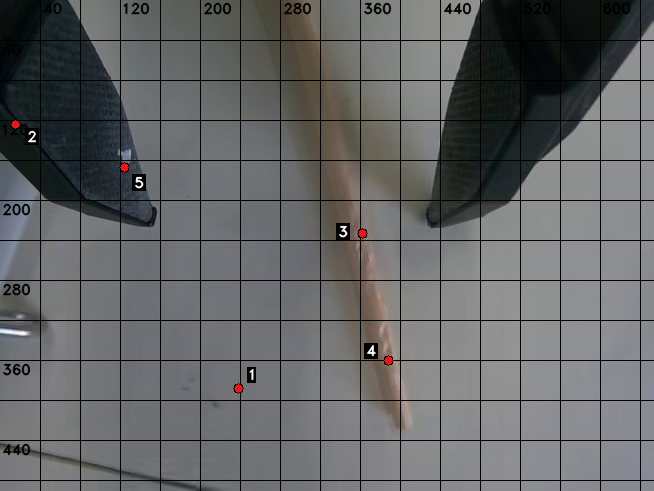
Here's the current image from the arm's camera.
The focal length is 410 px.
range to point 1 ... 10.8 cm
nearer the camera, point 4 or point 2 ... point 2
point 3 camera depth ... 10.2 cm
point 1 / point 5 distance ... 6.2 cm
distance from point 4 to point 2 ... 8.8 cm
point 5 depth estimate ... 8.9 cm
